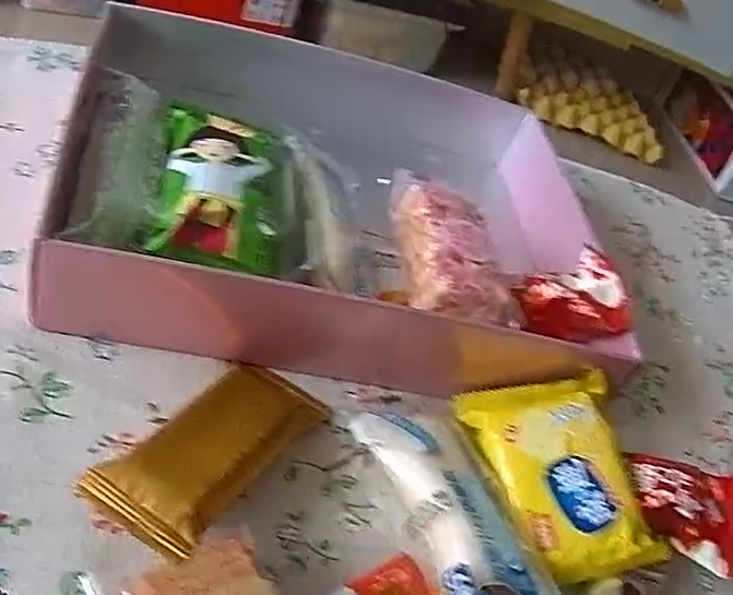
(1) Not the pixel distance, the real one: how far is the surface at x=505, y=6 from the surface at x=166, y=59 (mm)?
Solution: Approximately 860 mm.
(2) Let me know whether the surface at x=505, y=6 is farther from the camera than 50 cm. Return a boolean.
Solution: True
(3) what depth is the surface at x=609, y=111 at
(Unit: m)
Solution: 1.39 m or so.
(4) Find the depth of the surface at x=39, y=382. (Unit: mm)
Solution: 269 mm from the camera.
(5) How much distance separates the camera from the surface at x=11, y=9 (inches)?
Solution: Approximately 42 in.
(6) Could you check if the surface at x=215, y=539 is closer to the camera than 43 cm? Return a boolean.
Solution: True
